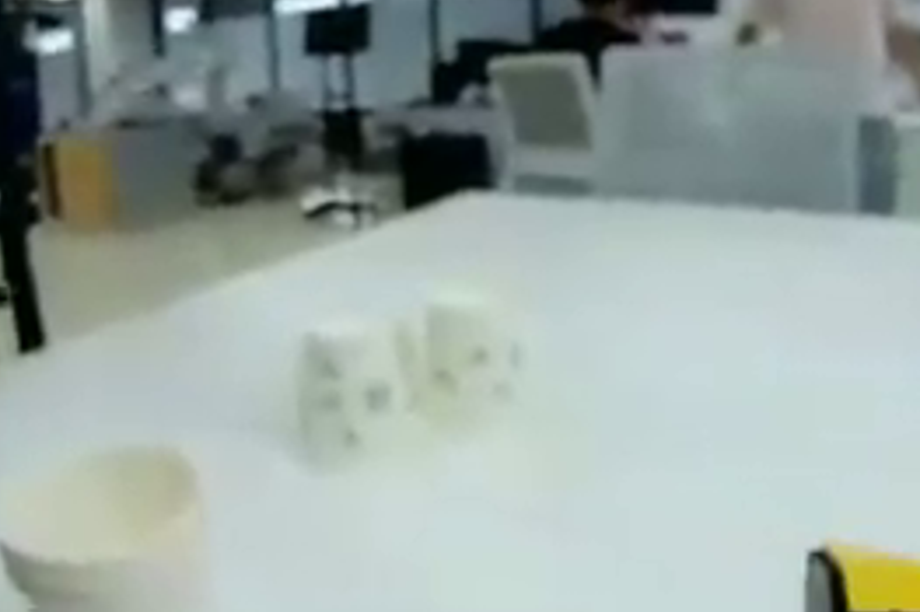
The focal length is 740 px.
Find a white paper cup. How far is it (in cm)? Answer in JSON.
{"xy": [473, 347], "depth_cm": 43.5}
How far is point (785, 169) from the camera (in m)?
1.026
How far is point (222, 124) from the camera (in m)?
5.761
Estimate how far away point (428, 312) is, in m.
0.451
